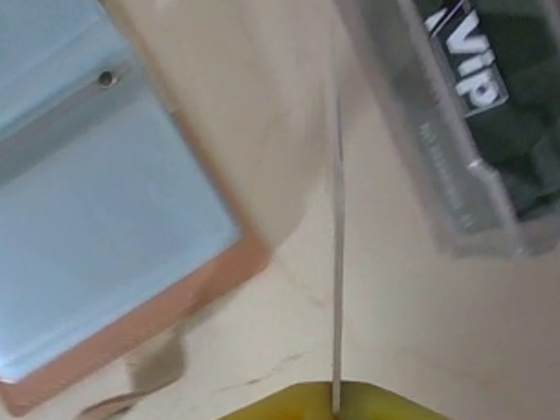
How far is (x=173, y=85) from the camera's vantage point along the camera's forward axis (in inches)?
9.19

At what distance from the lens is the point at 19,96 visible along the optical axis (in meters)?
0.230

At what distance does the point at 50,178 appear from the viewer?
23.2 centimetres

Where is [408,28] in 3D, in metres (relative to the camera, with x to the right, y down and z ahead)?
(0.038, -0.053, 0.206)

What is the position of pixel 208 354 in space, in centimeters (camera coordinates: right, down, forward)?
(-2.3, 4.7, 24.3)

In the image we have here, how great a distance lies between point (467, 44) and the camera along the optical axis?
0.193m

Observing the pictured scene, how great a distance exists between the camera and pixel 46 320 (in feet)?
0.783

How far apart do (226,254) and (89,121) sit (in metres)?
0.060

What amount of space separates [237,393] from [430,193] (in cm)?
9.1

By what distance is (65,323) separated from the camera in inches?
9.38

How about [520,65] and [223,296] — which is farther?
[223,296]

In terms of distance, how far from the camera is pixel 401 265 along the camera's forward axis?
23.0cm

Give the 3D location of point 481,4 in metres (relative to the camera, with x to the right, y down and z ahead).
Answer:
(0.054, -0.055, 0.185)

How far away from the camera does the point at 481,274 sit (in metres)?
0.227

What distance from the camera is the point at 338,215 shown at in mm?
231

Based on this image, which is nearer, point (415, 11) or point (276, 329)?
point (415, 11)

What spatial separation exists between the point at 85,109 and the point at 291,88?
6.5cm

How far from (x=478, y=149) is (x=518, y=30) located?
1.47 inches

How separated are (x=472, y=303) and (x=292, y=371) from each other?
62mm

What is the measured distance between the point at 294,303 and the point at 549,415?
8.9 centimetres
